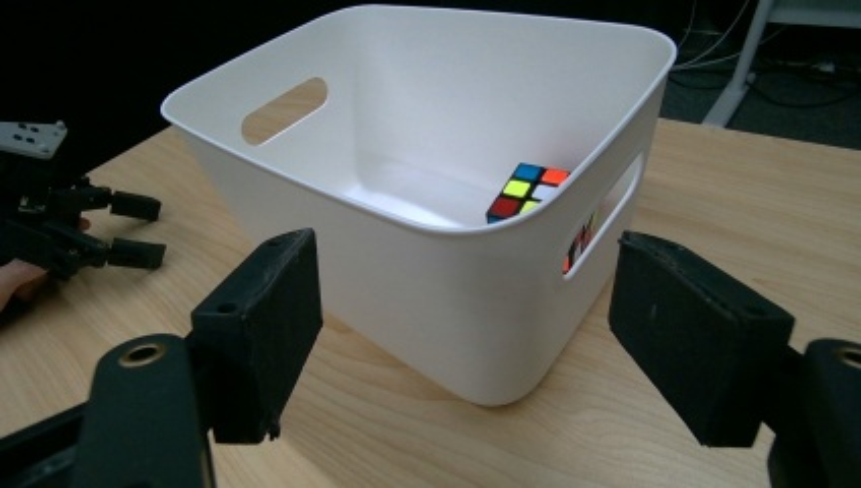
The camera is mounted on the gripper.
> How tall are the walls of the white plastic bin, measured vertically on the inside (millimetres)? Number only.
142
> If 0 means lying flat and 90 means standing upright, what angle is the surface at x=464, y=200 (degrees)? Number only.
3
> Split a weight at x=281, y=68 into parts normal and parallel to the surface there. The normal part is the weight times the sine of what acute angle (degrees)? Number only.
4
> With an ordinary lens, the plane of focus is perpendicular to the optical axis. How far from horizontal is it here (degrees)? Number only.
46
